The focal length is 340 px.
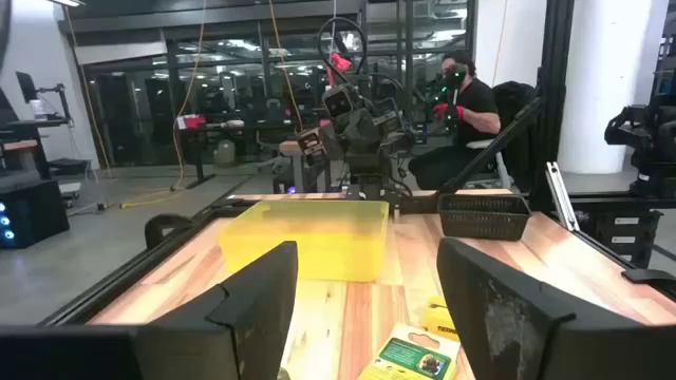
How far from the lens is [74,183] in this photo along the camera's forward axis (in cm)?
389.7

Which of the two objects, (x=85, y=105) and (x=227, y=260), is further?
(x=85, y=105)

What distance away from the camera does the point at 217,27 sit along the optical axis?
4.00 metres

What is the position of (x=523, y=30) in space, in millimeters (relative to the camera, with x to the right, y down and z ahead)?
(1805, -1612, 3343)

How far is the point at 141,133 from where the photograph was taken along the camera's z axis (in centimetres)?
431.9

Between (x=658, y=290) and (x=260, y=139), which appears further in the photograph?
(x=260, y=139)

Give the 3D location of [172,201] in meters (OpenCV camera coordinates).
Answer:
(-1.882, 0.085, 3.832)

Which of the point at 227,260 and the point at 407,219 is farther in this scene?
the point at 407,219

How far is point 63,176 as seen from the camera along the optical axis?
12.713 ft

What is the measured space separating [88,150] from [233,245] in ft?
15.33

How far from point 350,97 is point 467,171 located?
0.31 m

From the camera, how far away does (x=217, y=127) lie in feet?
13.93

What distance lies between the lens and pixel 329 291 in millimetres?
470

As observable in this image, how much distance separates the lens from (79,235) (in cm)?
303.1

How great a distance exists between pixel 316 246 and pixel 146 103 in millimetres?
4595

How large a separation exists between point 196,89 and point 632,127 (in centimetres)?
436.0

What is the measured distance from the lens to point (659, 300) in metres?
0.41
